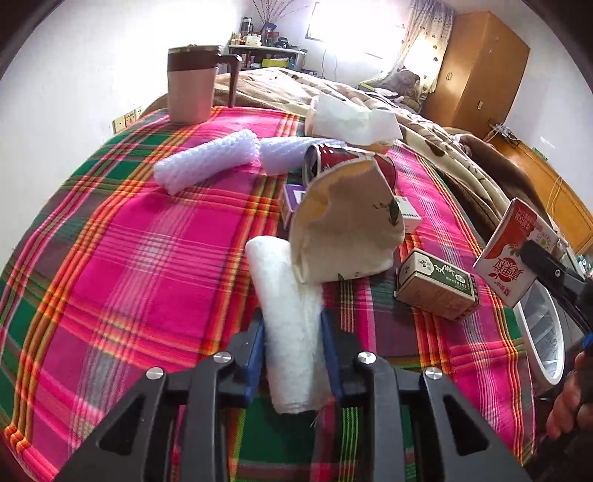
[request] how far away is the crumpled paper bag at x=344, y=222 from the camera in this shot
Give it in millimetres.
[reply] 132
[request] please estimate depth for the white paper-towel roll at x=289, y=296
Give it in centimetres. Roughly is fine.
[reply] 11
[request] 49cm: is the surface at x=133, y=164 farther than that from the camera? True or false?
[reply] false
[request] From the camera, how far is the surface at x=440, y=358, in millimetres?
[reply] 131
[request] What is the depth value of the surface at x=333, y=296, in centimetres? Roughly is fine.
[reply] 15
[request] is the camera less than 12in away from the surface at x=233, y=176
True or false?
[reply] true
